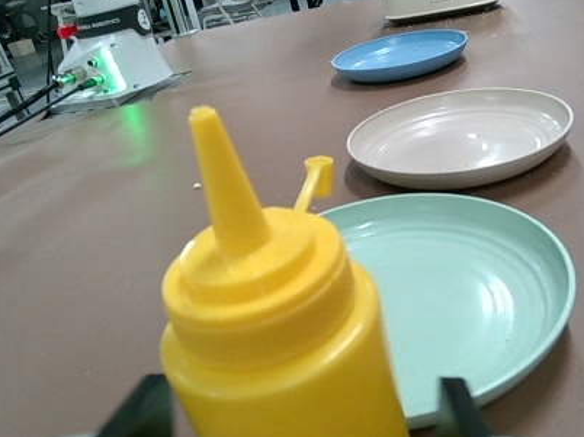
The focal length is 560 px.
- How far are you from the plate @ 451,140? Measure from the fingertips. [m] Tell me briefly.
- Measured from the fingertips, the plate @ 451,140 is 0.378 m away.
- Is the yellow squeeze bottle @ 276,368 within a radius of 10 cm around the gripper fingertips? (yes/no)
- yes
